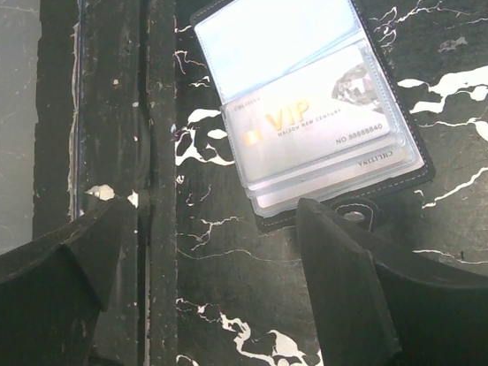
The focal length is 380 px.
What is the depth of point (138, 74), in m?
0.306
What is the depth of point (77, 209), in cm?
32.0
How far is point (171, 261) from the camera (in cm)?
27.6
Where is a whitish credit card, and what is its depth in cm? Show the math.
Location: (311, 114)
Endpoints: (231, 140), (375, 87)
Apparent size = sqrt((375 - 231)^2 + (140 - 87)^2) = 153 px
Physical size ≈ 8.9 cm
Depth = focal length * physical size / apparent size = 380 * 8.9 / 153 = 22.1 cm
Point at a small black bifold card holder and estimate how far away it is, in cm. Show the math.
Location: (327, 145)
Endpoints: (224, 121), (381, 56)
Apparent size = sqrt((381 - 224)^2 + (121 - 56)^2) = 170 px
Physical size ≈ 9.8 cm
Depth = focal length * physical size / apparent size = 380 * 9.8 / 170 = 21.9 cm
